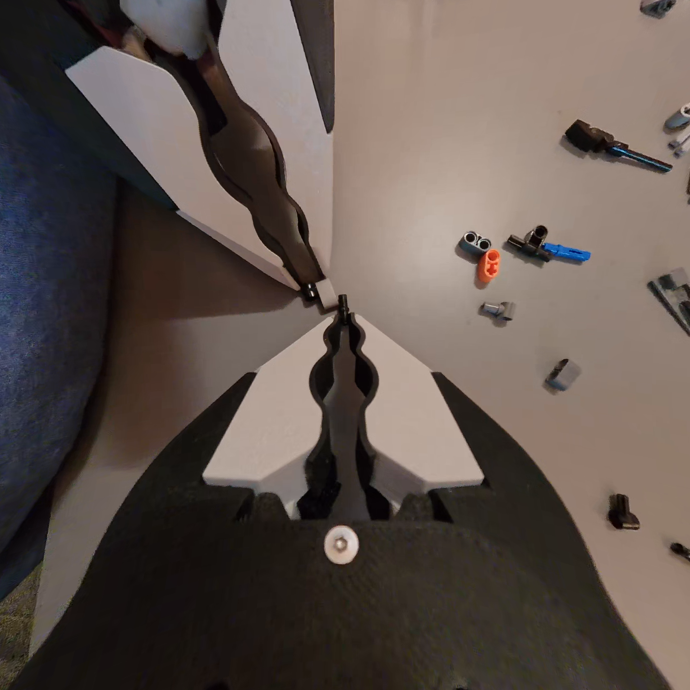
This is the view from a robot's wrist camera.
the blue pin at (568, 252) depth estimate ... 152 mm
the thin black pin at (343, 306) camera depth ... 151 mm
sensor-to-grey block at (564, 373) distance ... 144 mm
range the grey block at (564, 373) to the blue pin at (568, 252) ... 64 mm
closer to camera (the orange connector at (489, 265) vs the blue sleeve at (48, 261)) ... the blue sleeve
